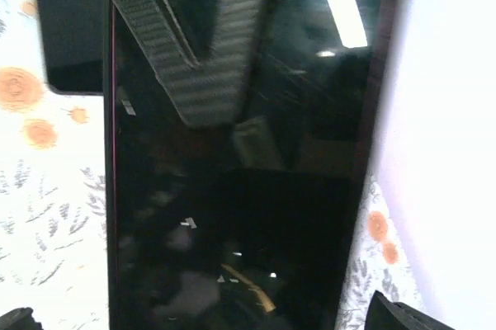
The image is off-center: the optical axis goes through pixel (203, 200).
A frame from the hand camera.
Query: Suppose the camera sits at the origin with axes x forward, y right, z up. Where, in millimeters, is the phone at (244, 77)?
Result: 83, 10, 29
